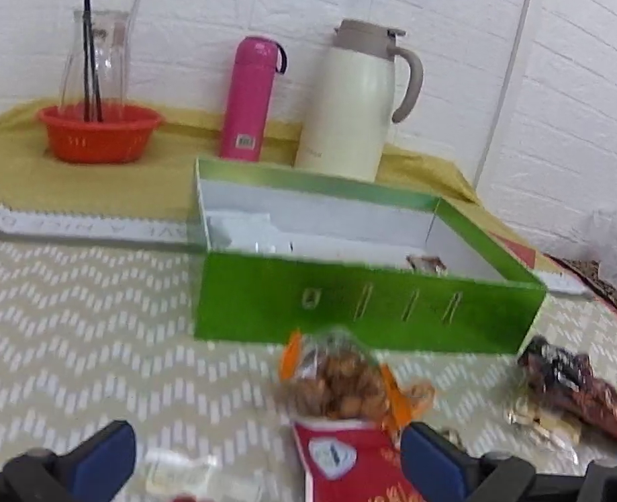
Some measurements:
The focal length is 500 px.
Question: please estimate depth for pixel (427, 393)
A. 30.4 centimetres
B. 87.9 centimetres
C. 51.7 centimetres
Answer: A

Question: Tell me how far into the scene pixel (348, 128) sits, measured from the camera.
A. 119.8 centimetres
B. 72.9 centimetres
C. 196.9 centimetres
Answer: B

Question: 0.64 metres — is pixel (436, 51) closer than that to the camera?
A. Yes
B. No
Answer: B

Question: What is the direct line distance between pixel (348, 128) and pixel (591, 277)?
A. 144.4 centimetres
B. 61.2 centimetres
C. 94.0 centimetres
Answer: B

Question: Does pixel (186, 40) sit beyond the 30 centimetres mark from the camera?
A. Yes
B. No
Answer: A

